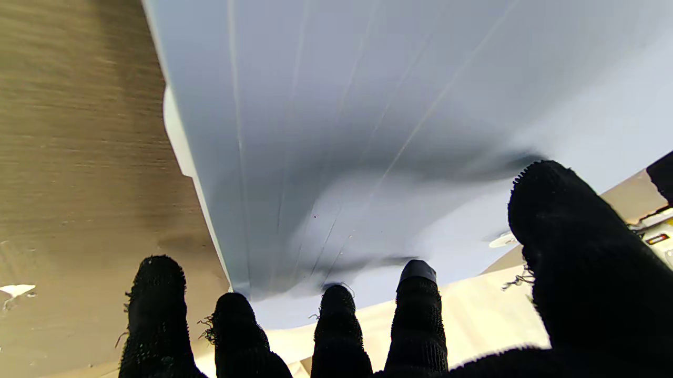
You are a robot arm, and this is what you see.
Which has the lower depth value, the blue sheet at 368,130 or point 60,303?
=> Going with the blue sheet at 368,130.
